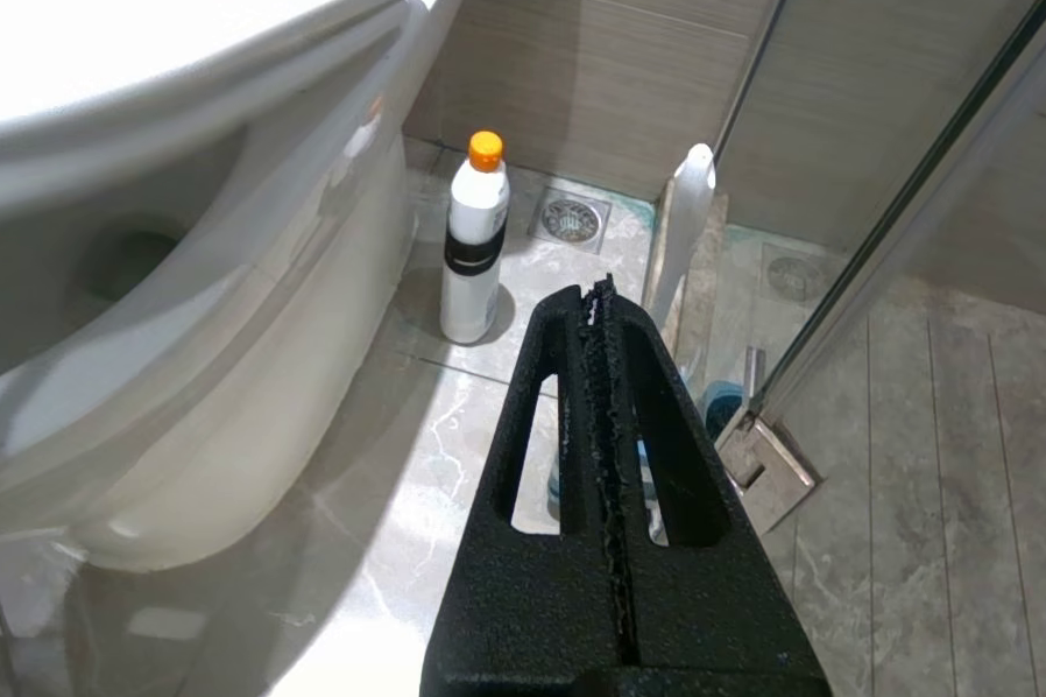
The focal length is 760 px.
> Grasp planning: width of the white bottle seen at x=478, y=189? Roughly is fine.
Maybe 59 millimeters.
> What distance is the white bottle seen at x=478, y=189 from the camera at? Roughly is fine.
The white bottle seen at x=478, y=189 sits about 718 millimeters away.
